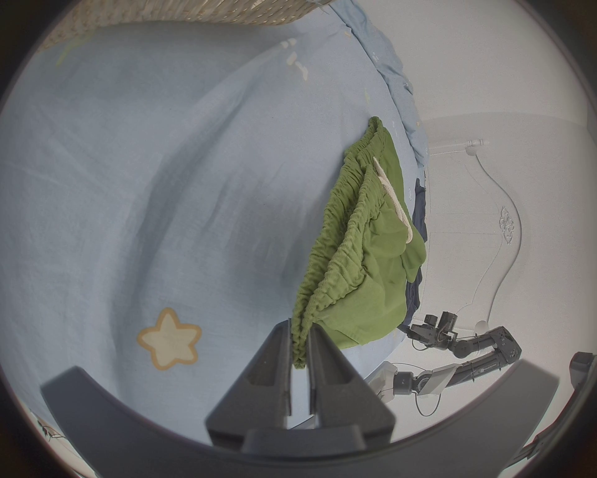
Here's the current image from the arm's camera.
Q: distance between pixel x=439, y=309 and pixel x=373, y=141?
A) 2.52 metres B) 0.97 metres C) 1.57 metres
B
Give the 3D distance separating pixel x=278, y=139 and pixel x=437, y=240.
A) 1.11 metres B) 0.69 metres
A
Compute the norm of the vector from pixel x=298, y=150 to pixel x=221, y=226.
A) 0.04 metres B) 0.19 metres C) 0.09 metres
C
Relative to the camera, is pixel x=373, y=141 farther off than pixel x=437, y=240?
A) Yes B) No
B
How much distance separates the camera from pixel x=439, y=309?
A) 4.55 metres B) 2.40 metres C) 0.66 metres D) 1.26 metres
C
Please report the distance between the lens and pixel x=278, y=139.
A) 0.18 metres B) 0.11 metres
B
In terms of depth, which comes first from the camera: pixel x=221, y=226 or pixel x=298, y=150?
A) pixel x=221, y=226 B) pixel x=298, y=150
A
